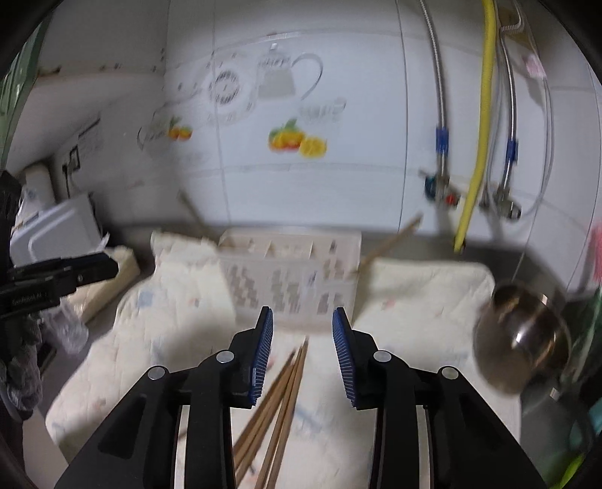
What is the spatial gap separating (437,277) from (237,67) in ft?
1.718

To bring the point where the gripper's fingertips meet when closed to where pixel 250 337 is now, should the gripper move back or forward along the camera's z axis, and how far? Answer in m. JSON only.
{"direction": "back", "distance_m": 0.037}

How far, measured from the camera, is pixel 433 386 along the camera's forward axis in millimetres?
62

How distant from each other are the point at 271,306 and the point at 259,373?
0.250 m

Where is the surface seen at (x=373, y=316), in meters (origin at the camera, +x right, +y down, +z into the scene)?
(0.124, 0.102, 0.369)

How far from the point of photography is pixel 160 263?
490 mm

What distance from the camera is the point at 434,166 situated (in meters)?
0.320

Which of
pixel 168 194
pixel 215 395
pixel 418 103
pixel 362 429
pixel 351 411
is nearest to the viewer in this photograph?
pixel 215 395

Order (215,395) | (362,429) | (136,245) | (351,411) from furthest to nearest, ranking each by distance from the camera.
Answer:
(136,245), (351,411), (362,429), (215,395)

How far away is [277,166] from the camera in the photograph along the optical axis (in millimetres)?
382

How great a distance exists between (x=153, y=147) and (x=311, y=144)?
0.355 m

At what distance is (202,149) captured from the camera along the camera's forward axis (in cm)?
38.8

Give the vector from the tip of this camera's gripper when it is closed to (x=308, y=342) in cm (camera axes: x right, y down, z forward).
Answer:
(1.1, 9.4, 20.1)

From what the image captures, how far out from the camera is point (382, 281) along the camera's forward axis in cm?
39.8

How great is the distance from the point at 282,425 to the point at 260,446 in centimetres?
3.7

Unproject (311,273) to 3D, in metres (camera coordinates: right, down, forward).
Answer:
(0.014, 0.022, 0.286)

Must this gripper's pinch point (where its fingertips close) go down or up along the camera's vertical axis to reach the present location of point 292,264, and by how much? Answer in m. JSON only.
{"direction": "up", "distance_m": 0.026}

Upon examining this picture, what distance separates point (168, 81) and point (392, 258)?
0.577 meters

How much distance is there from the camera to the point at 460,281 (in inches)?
14.24

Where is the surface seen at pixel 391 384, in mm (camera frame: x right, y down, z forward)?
(30, 42, 63)

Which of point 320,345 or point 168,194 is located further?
point 168,194

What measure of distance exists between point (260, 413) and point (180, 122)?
1.690 ft

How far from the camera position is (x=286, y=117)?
0.334 m

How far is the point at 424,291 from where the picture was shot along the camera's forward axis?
38.1cm

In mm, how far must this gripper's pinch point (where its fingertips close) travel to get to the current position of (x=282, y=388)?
188

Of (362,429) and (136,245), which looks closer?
(362,429)
